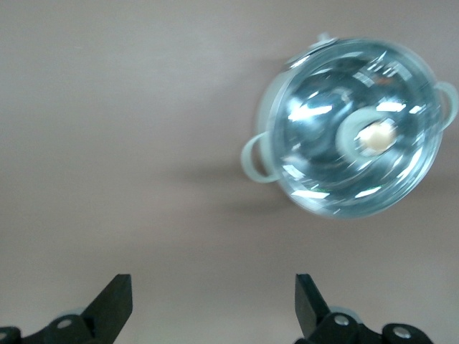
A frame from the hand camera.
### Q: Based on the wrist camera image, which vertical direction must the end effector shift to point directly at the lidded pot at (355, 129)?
Up.

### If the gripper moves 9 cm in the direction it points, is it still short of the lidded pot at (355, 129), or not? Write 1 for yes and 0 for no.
1

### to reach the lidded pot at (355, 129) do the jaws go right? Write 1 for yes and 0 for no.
1

